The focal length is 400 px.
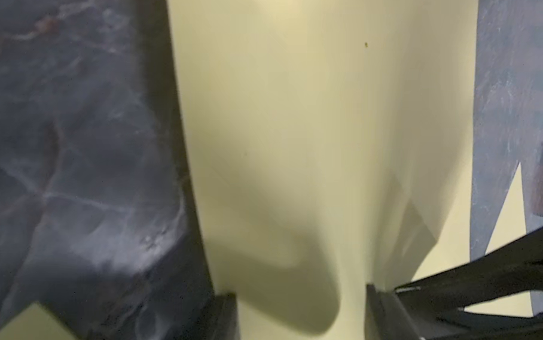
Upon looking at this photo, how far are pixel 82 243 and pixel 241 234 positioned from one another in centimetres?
3.7

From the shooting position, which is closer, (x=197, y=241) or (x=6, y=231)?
(x=6, y=231)

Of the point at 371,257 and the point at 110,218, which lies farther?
the point at 371,257

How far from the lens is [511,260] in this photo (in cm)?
16.2

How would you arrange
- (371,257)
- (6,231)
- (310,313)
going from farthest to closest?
(371,257)
(310,313)
(6,231)

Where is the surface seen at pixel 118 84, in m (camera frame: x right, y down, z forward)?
(-0.028, -0.015, 0.074)

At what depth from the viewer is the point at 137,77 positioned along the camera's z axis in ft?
0.249

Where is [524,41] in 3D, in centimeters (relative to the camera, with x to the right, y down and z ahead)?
(18.8, -8.9, 27.6)

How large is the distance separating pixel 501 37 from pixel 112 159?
245mm

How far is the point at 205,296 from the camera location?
0.326 ft

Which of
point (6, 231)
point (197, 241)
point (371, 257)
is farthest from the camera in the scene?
point (371, 257)

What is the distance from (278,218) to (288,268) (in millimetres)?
16

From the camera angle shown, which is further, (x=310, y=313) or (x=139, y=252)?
(x=310, y=313)

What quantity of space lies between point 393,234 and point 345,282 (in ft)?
0.112

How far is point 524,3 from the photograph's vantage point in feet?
0.865

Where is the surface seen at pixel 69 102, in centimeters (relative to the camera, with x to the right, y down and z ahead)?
(-3.4, -1.1, 6.9)

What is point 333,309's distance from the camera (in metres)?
0.138

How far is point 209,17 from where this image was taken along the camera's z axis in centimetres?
8.2

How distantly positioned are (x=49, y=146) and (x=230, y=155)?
0.038 metres

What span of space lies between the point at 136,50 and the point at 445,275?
0.151 m

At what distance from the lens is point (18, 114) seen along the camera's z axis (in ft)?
0.210

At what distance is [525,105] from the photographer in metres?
0.303

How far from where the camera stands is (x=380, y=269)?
6.30 inches
